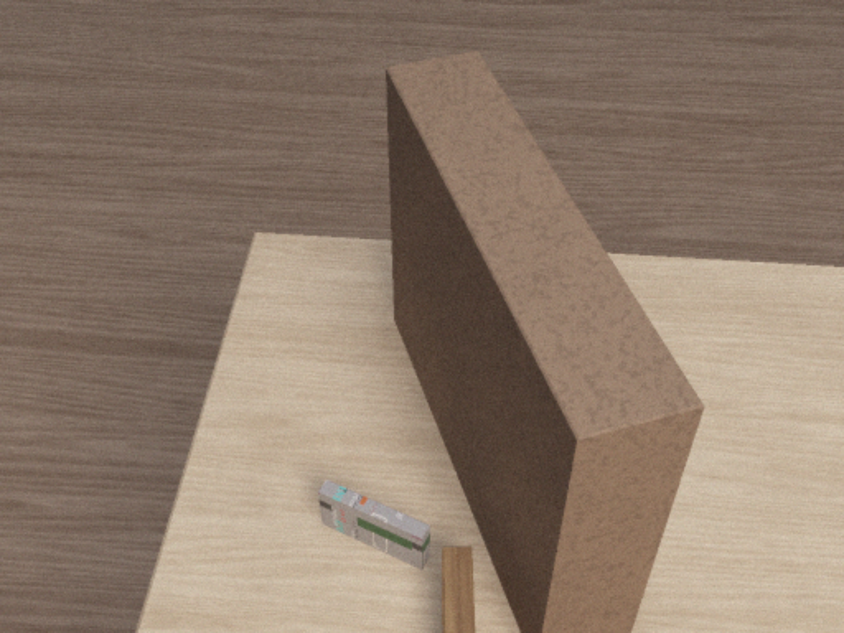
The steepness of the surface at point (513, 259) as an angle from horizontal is 0 degrees.
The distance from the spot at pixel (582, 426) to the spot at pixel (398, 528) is 15.7 cm.
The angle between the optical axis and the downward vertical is 43 degrees.
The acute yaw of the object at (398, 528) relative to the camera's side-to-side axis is 27 degrees.
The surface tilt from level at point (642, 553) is 90 degrees.
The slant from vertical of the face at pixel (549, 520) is 0 degrees.
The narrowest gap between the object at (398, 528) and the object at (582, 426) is 2.6 cm.
